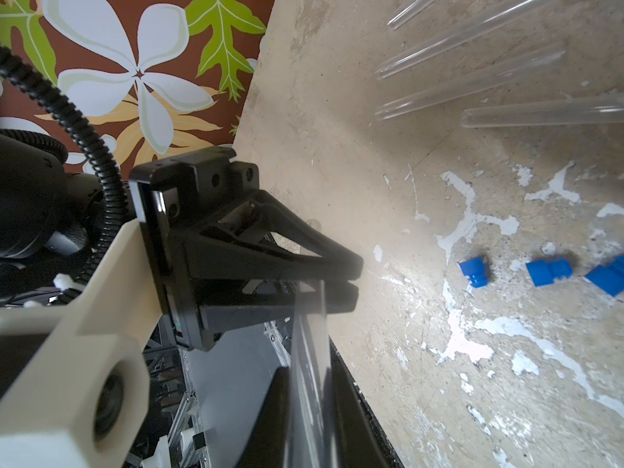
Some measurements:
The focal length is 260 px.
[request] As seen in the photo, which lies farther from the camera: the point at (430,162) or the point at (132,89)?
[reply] point at (132,89)
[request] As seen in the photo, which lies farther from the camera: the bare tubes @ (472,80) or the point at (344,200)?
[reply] point at (344,200)
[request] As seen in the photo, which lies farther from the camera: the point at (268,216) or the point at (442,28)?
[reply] point at (442,28)
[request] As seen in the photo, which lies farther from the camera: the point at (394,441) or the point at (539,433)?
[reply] point at (394,441)
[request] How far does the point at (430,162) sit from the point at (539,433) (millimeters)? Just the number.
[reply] 206
